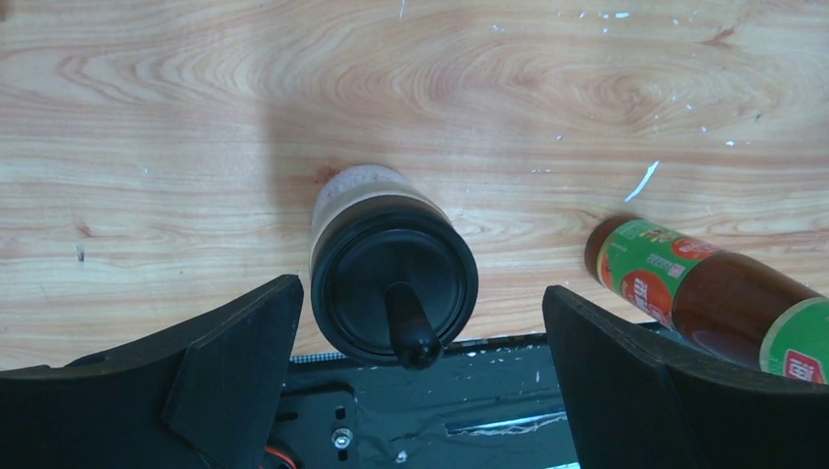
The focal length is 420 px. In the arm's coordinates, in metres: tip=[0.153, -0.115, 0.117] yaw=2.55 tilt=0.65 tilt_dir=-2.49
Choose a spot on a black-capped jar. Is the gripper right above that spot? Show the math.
Black-capped jar: at (391, 264)
Spot straight below the gripper: (420, 291)
Offset right in the image ~ -0.009 m
Offset up in the image ~ 0.011 m
Image right, in the arm's axes = (cos(yaw), sin(yaw)) = (cos(2.55), sin(2.55)) = (-0.830, 0.558)
Image up, in the arm's axes = (-sin(yaw), cos(yaw)) = (-0.558, -0.830)
Move = offset right * image right + offset up * image up = -0.009 * (-0.830, 0.558) + 0.011 * (-0.558, -0.830) = (0.001, -0.014) m
Goal = tip + move = (0.153, -0.115) + (0.001, -0.014) = (0.154, -0.129) m
Length of the move = sqrt(0.001**2 + (-0.014)**2) = 0.014 m
Lined up (within 0.02 m)? 0.014 < 0.02, so yes
